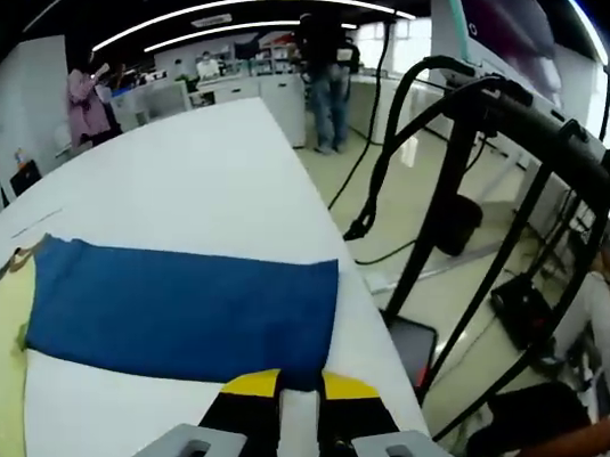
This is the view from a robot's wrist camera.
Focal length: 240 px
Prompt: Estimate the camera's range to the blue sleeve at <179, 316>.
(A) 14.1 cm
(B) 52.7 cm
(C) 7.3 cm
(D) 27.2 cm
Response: A

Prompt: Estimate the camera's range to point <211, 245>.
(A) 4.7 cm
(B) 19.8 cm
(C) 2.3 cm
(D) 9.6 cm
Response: B

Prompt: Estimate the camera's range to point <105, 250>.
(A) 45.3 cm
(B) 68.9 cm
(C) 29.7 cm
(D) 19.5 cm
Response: D

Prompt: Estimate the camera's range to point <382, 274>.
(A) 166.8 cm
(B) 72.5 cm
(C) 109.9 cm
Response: C

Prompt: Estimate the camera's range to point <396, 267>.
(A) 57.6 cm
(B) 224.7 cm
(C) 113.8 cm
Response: C

